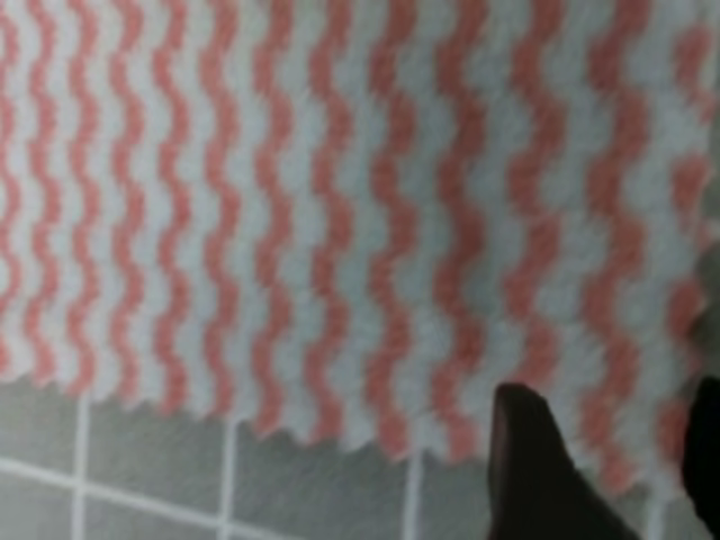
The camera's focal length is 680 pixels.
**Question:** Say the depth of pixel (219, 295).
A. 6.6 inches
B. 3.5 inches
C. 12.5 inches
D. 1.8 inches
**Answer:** A. 6.6 inches

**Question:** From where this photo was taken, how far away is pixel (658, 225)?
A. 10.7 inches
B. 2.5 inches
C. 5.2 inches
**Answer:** C. 5.2 inches

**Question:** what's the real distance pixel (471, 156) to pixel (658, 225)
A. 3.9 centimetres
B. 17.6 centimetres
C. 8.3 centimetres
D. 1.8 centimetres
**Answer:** A. 3.9 centimetres

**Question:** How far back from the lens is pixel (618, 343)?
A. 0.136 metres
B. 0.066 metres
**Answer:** A. 0.136 metres

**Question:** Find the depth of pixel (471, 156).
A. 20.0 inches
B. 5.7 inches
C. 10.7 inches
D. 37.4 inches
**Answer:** B. 5.7 inches

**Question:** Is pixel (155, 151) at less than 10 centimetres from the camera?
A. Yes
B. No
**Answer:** B. No

